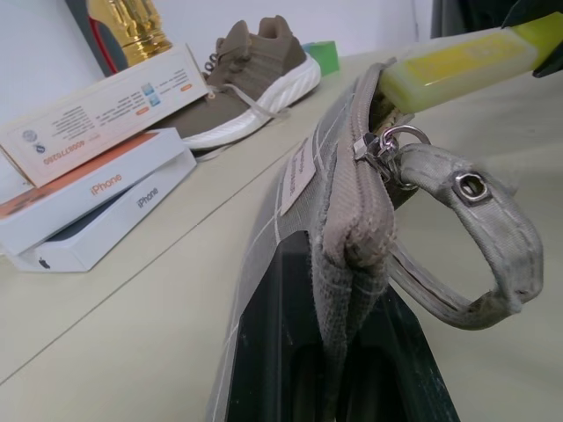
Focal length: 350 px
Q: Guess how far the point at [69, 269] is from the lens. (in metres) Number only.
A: 0.276
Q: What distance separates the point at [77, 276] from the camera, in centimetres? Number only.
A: 27.1
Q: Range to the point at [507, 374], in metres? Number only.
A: 0.110
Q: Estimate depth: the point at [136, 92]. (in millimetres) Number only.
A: 365
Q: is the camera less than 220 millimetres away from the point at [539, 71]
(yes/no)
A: yes
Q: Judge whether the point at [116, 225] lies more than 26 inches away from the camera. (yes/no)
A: no
